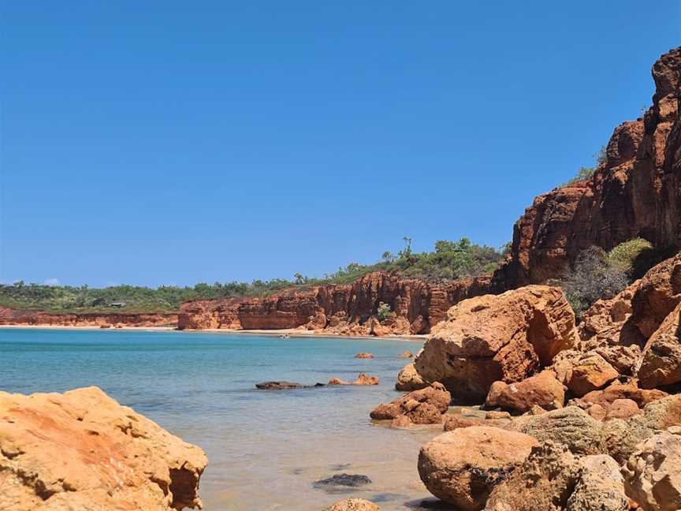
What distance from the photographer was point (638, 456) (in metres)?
5.48

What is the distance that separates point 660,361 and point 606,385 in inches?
84.1

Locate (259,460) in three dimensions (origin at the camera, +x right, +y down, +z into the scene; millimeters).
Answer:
(-1281, 3244, 10359)

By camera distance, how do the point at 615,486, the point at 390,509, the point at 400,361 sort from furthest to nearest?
1. the point at 400,361
2. the point at 390,509
3. the point at 615,486

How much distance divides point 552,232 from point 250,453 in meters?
46.3

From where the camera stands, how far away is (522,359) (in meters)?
16.4

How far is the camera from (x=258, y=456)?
1068 cm

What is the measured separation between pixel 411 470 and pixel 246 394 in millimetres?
11816

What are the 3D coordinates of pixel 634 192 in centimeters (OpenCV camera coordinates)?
(1832, -395, 4066)

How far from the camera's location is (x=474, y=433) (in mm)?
7574

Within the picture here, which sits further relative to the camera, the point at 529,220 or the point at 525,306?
the point at 529,220

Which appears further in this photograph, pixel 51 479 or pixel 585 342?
pixel 585 342

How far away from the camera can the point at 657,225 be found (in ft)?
113

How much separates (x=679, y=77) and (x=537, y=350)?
27.1 m

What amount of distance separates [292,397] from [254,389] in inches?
123

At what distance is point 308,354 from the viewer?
4484cm

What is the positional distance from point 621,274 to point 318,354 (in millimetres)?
20959

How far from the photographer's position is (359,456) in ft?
34.2

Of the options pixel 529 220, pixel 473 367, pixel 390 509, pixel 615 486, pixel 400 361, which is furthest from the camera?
pixel 529 220

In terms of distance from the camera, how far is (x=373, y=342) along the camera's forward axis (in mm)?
66500

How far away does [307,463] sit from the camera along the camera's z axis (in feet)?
33.0

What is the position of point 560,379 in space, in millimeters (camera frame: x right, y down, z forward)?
(4802, 2716, 14289)

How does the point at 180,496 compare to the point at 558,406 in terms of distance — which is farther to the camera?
the point at 558,406
